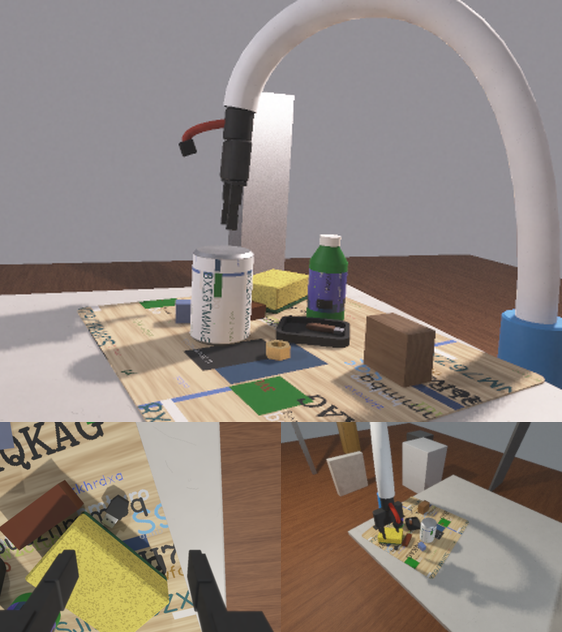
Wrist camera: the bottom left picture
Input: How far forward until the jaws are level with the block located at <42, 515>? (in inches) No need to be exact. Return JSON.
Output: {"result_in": 4}
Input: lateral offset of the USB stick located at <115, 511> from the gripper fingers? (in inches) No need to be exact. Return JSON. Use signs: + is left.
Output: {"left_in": 1}
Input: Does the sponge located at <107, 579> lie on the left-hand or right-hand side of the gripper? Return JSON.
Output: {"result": "left"}
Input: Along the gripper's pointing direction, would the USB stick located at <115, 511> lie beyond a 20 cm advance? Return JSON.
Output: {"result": false}
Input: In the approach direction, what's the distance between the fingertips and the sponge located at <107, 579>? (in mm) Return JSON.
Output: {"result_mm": 71}
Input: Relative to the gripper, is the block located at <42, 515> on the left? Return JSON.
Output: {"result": true}
